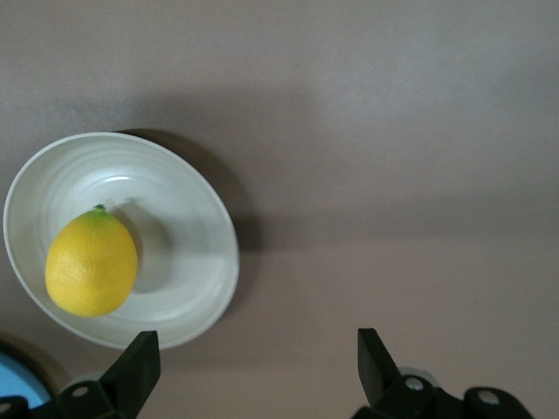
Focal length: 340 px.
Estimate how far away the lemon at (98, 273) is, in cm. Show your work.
Real span ~ 7.0 cm
Opposite edges: (58, 233), (124, 299)
Apparent span = sqrt((124 - 58)**2 + (299 - 233)**2) = 93 px
Distance from the camera = focal length * real span / apparent span = 340 * 7.0 / 93 = 25.6 cm
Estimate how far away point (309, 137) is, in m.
0.26
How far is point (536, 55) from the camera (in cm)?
23.5
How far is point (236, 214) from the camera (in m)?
0.28
